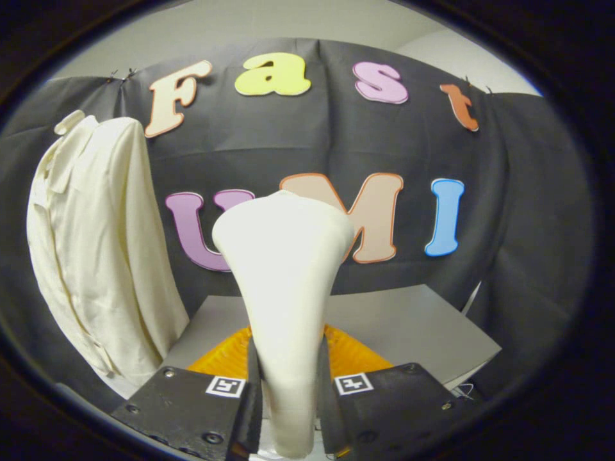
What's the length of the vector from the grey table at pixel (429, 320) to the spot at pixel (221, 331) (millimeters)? 415 mm
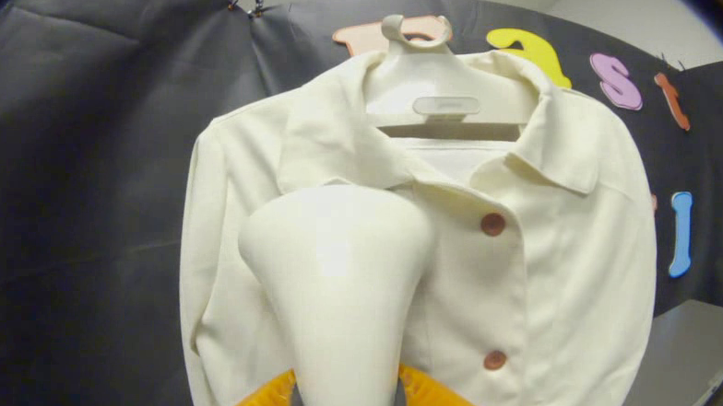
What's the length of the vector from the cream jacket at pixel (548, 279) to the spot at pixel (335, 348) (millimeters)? 136 mm
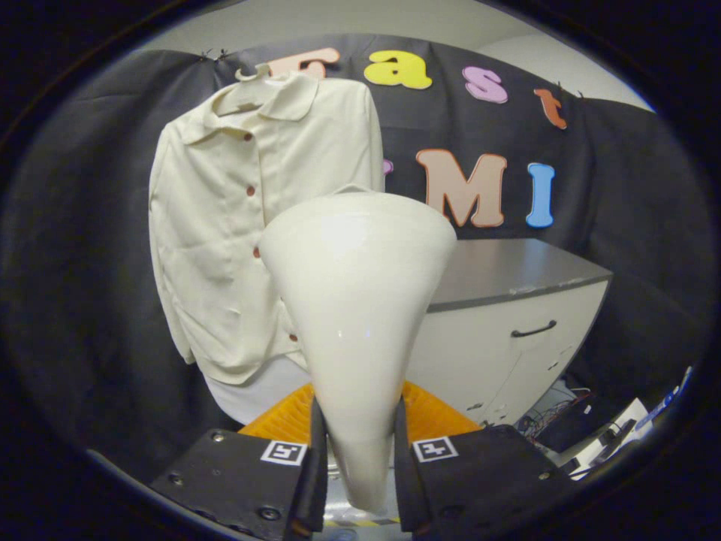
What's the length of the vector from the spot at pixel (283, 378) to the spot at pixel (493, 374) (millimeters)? 394 mm
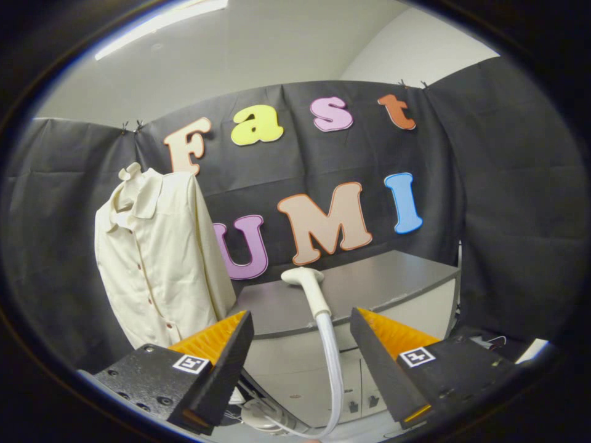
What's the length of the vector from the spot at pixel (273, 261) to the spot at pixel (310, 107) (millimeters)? 795 mm
